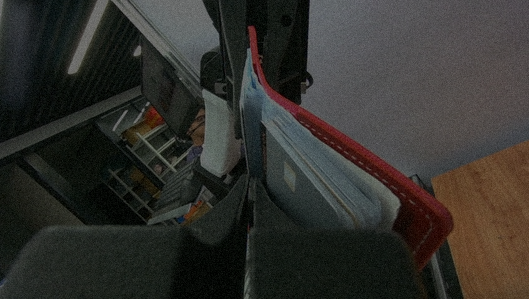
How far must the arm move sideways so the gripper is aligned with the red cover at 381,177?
4.0 cm to the right.
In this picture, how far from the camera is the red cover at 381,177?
7.6 cm.
